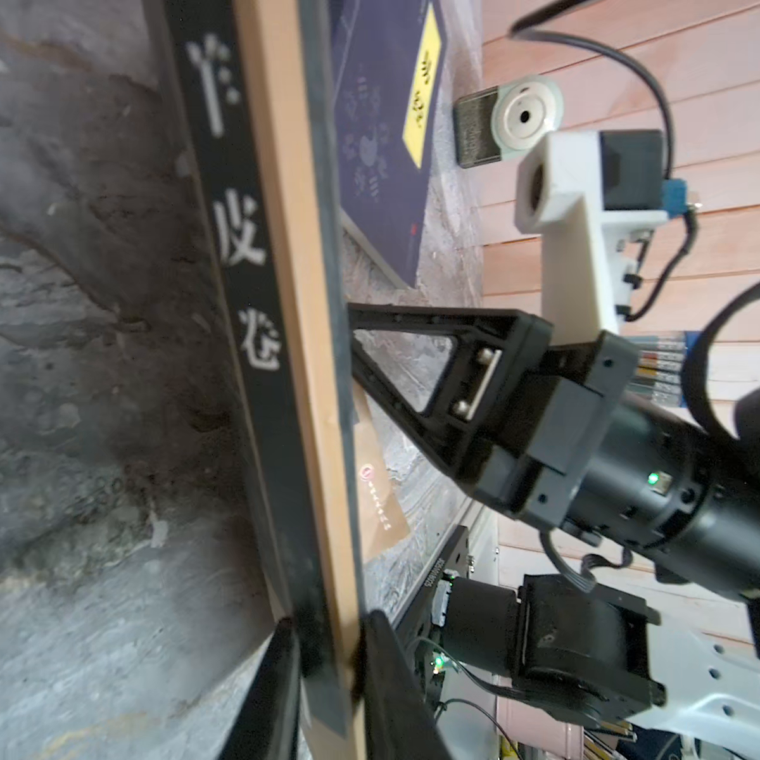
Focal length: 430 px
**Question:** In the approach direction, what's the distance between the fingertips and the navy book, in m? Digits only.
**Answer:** 0.221

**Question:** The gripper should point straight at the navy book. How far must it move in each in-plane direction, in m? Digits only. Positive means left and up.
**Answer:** -0.030, +0.143

